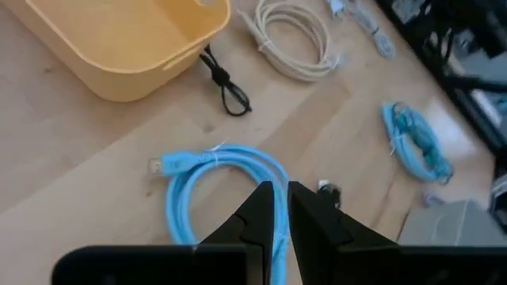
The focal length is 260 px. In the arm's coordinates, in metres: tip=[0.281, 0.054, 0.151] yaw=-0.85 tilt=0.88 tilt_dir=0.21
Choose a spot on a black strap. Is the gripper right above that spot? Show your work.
Black strap: at (220, 77)
Where the gripper would land: (186, 219)
Error right in the image ≈ 0.023 m
Error up in the image ≈ 0.155 m
Image right, in the arm's axes = (cos(yaw), sin(yaw)) = (cos(-0.85), sin(-0.85)) = (0.660, -0.751)
Image up, in the arm's axes = (-sin(yaw), cos(yaw)) = (0.751, 0.660)
Move = error right × image right + error up × image up = 0.023 × (0.660, -0.751) + 0.155 × (0.751, 0.660) = (0.132, 0.085) m
Goal = tip + move = (0.281, 0.054) + (0.132, 0.085) = (0.413, 0.139) m
Length of the move = √(0.132² + 0.085²) = 0.157 m
Lined up (within 0.02 m)? 0.157 ≥ 0.02, so no
